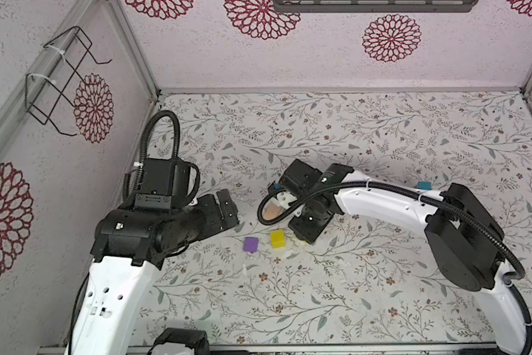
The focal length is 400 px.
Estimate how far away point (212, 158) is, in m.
1.082
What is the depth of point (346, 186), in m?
0.662
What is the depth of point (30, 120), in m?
0.709
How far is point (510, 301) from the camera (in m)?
0.591
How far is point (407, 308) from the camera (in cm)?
83.3
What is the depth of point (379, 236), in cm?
93.5
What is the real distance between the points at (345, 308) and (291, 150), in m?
0.434
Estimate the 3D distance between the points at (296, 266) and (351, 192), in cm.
33.6
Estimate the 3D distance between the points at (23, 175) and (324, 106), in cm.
74.7
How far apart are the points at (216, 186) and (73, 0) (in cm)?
54.0
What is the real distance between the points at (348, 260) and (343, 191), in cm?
31.5
